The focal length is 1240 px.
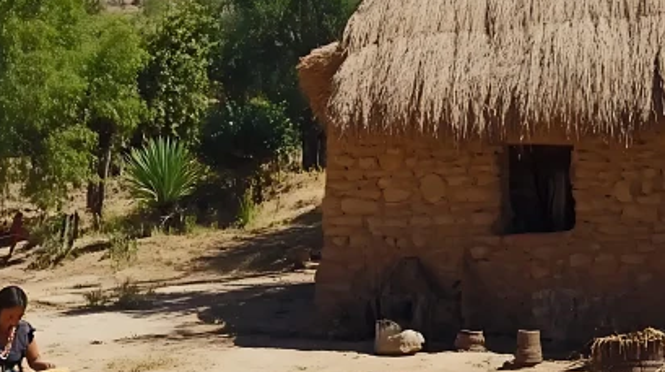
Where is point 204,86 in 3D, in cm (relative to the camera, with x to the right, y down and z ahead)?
(-224, -173, 2176)

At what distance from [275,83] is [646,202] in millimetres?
14799

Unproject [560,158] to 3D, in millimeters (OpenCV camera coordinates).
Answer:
(2123, -258, 11564)

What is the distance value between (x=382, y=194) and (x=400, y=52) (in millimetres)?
1246

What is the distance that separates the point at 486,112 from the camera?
33.0 feet

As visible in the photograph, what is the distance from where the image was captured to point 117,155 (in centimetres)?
2103

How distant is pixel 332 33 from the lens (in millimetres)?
24794

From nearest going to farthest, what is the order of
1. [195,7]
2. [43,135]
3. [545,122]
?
[545,122], [43,135], [195,7]

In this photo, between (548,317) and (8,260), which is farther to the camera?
(8,260)

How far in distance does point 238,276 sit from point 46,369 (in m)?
8.77

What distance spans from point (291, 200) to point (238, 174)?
3.57 feet

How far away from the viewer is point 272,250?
16834 millimetres

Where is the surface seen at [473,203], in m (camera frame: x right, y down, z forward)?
(1.20, 0.15, 10.55)

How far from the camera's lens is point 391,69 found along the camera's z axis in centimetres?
1056

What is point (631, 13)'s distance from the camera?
399 inches

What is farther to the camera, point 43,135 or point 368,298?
point 43,135

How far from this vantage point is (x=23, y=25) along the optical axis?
17.1m

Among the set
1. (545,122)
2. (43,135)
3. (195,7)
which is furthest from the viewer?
(195,7)

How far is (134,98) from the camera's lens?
62.3 feet

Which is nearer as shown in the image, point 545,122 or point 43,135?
point 545,122

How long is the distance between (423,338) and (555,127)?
204 centimetres

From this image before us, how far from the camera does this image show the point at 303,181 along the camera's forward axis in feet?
68.9

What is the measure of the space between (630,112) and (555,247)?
1.37 m
